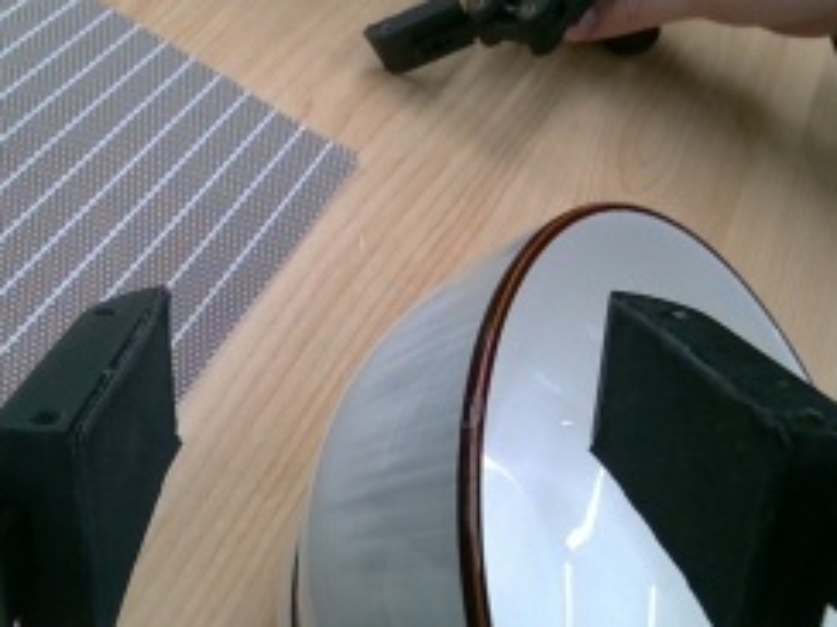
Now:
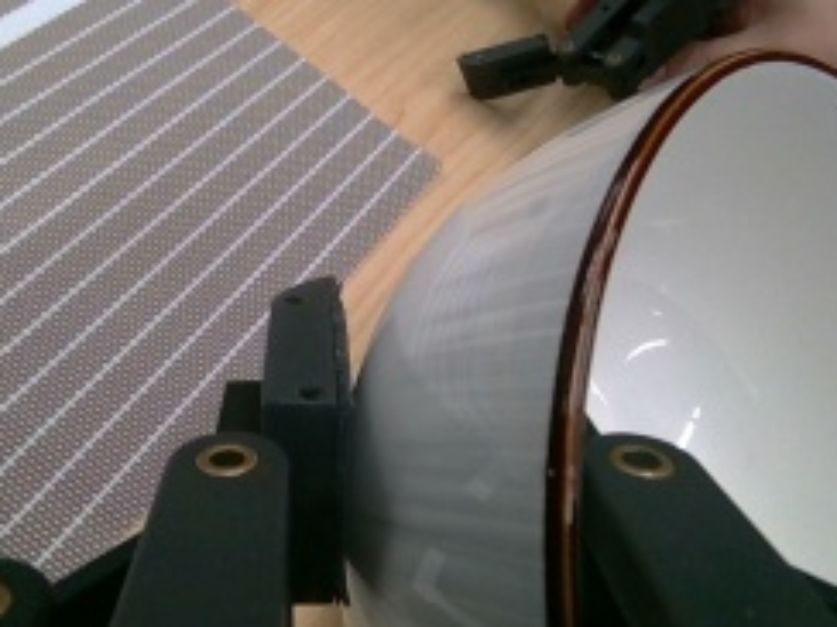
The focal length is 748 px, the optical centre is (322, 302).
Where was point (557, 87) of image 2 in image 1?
[478, 49]
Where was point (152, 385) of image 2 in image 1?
hidden
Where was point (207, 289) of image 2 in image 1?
hidden
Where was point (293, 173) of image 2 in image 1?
[186, 188]
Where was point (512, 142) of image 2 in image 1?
[439, 119]
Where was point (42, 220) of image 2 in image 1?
out of view
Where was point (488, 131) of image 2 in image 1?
[411, 110]
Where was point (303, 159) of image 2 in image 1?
[197, 171]
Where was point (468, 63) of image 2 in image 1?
[375, 35]
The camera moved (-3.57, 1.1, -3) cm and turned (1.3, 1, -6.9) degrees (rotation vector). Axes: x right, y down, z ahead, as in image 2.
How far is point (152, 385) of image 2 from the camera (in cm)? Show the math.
Same point in image 1: hidden, so can't triangulate
Depth by eye ≈ 23.3 cm
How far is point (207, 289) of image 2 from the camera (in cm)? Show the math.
Same point in image 1: hidden, so can't triangulate
Depth by eye ≈ 25.4 cm
